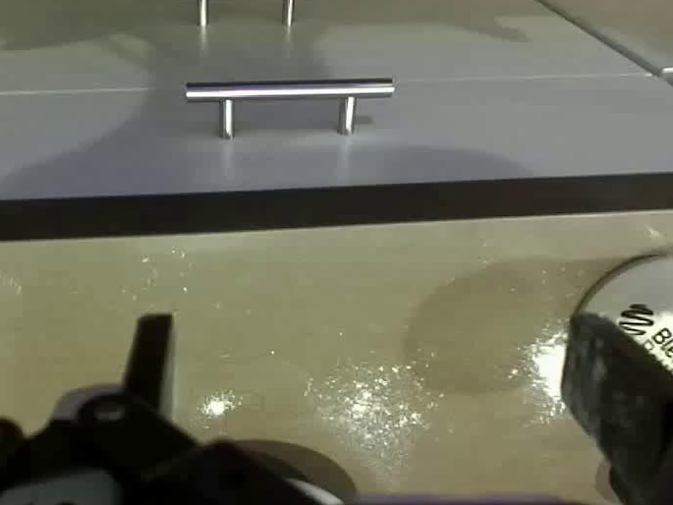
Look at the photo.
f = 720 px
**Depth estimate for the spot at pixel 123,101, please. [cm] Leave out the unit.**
48.1

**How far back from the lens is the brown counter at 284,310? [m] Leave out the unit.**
0.375

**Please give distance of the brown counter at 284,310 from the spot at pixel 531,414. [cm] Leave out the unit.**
18.6

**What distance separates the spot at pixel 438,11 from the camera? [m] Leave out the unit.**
0.727

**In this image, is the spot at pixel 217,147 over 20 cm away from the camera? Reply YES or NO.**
YES

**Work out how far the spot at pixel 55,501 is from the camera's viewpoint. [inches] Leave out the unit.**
4.2

